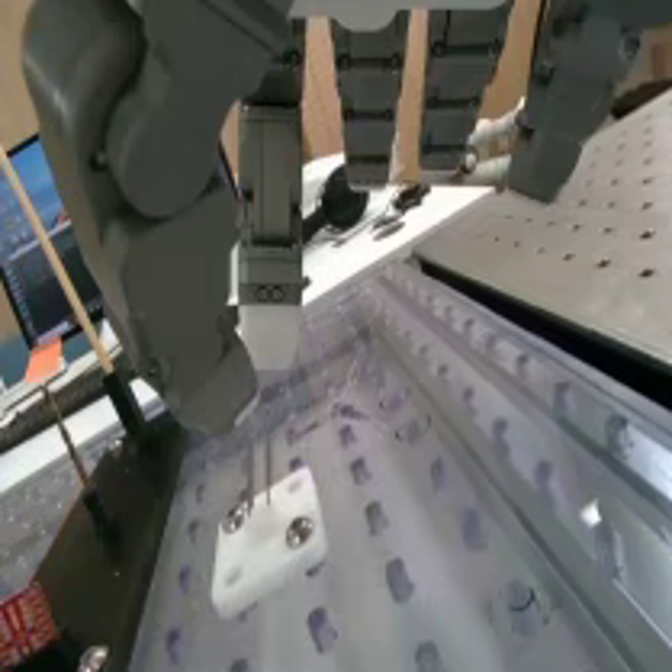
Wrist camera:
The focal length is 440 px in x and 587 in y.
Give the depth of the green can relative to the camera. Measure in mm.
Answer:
green can not visible
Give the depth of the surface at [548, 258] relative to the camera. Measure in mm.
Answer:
243
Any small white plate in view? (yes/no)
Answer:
yes
